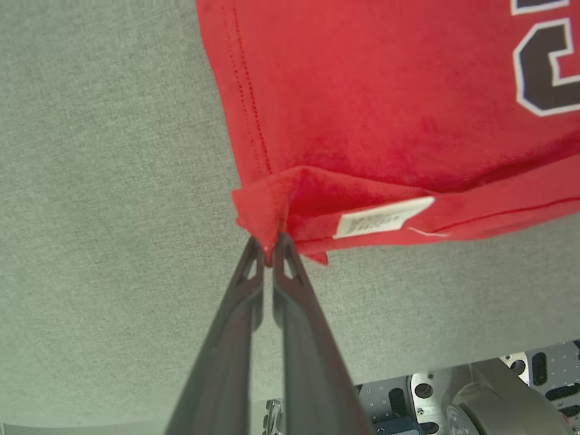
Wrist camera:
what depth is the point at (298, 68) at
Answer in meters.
0.127 m
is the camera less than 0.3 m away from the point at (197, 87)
yes
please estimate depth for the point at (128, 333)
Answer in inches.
6.9 in
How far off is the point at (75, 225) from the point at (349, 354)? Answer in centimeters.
17.4 cm
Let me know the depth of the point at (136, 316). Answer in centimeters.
17.0 cm
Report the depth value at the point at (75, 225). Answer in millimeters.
151 mm
